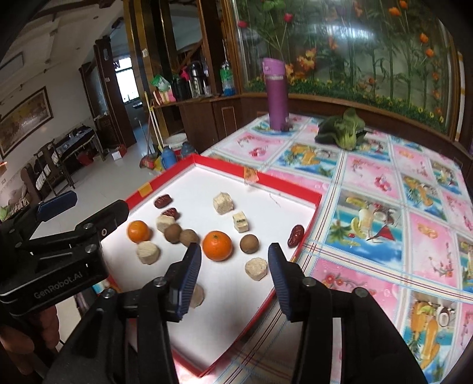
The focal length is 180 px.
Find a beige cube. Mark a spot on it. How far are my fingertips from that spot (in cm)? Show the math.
Where the fingertips would meet: at (235, 249), depth ≈ 12.9 cm
Beige cube: at (222, 201), depth ≈ 24.0 cm
Forward = object depth - fingertip depth = 24.0 - 12.9 = 11.1 cm
Right of the fingertips ≈ -1.7 cm
Down from the fingertips ≈ -3.4 cm
Total distance = sqrt(forward^2 + right^2 + down^2) = sqrt(11.1^2 + (-1.7)^2 + (-3.4)^2) = 11.7 cm
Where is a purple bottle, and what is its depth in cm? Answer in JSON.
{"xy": [273, 68], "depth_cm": 37.9}
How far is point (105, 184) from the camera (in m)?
1.98
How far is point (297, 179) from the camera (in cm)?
30.3
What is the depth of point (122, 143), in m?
2.98
